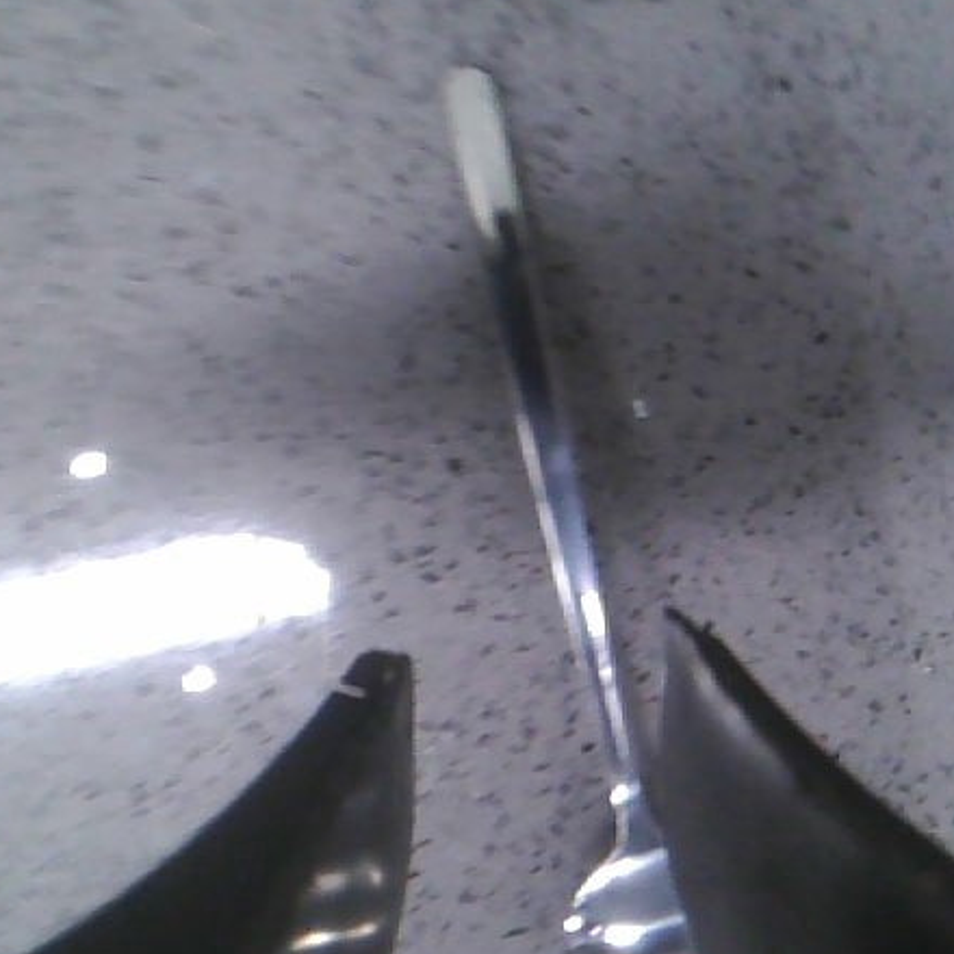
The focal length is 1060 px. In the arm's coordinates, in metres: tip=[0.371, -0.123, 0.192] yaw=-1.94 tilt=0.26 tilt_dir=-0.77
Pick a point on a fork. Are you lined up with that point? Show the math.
Fork: at (627, 924)
Where the gripper would land: (499, 558)
Gap right in the image ~ 0.023 m
Gap up in the image ~ -0.074 m
Image right, in the arm's axes = (cos(yaw), sin(yaw)) = (cos(-1.94), sin(-1.94)) = (-0.361, -0.933)
Image up, in the arm's axes = (-sin(yaw), cos(yaw)) = (0.933, -0.361)
Move = gap right * image right + gap up * image up = 0.023 * (-0.361, -0.933) + (-0.074) * (0.933, -0.361) = (-0.077, 0.005) m
New position = tip + move = (0.371, -0.123) + (-0.077, 0.005) = (0.294, -0.118) m
Distance to move = sqrt((-0.077)**2 + 0.005**2) = 0.077 m
Lined up (within 0.02 m)? 0.077 >= 0.02, so no
